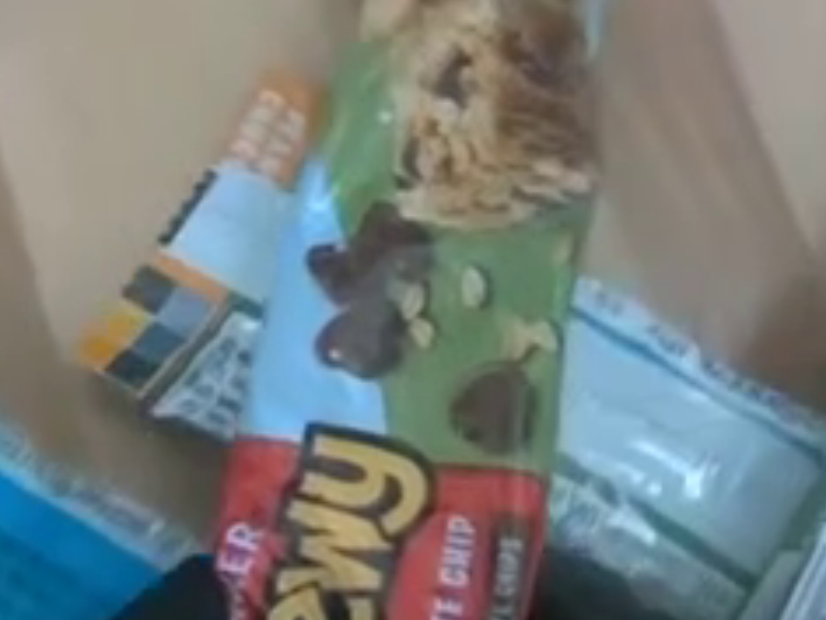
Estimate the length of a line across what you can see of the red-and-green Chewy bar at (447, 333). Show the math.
Real size ≈ 2.6 cm
Endpoints: (272, 301), (561, 354)
Size in the image = √((561 - 272)² + (354 - 301)²) = 294 px
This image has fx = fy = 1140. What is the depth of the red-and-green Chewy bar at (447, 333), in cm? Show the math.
Depth = focal length · real size / size in the image = 1140 · 2.6 / 294 = 10.1 cm
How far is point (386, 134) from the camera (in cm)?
10.6
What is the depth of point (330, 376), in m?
0.101
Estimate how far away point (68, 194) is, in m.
0.138
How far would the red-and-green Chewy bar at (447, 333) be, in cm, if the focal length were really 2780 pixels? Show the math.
Depth = focal length · real size / size in the image = 2780 · 2.6 / 294 = 24.6 cm
